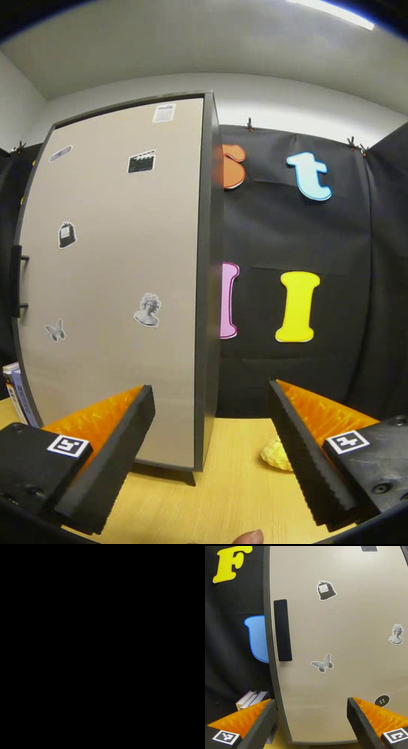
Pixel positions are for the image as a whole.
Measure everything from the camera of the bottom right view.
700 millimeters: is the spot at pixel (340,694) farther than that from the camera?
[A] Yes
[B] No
B
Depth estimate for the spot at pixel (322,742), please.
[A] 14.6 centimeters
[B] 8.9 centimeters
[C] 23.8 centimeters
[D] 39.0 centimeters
D
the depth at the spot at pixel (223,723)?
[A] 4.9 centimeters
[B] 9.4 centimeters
B
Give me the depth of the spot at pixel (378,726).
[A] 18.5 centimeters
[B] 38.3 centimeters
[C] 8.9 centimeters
C
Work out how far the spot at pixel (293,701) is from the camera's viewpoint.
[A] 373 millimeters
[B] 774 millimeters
A
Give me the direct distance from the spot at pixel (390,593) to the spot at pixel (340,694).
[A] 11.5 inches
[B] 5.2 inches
A
